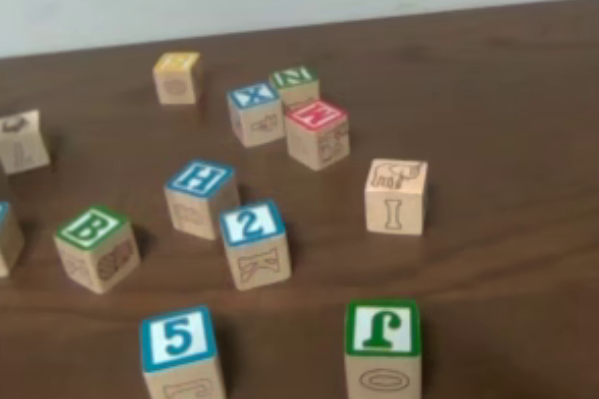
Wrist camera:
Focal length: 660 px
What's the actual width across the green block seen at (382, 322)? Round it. Roughly 0.03 meters.
